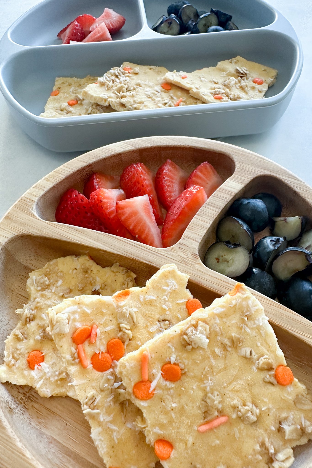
From the lens, the orange sprinkle stick seen at <213, 424> is about 161mm away.
The direct distance between the orange sprinkle stick seen at <213, 424> and the sliced strawberry seen at <182, 214> works out to 83mm.
Along the optical axis, the surface at <260, 38> is offset behind the surface at <35, 198> by 69mm.
